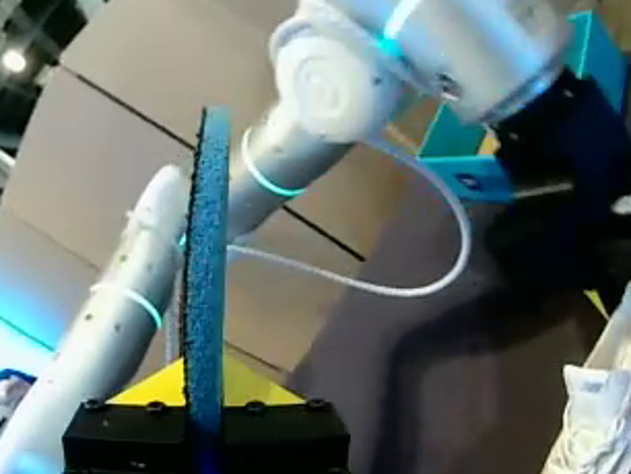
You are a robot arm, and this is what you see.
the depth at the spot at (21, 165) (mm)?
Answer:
around 1550mm
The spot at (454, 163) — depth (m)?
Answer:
around 0.758m
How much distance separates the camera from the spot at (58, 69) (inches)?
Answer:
around 54.3in
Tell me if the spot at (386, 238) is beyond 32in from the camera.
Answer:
yes
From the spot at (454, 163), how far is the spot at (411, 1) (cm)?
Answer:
around 59.0cm
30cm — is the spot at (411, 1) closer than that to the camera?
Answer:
yes
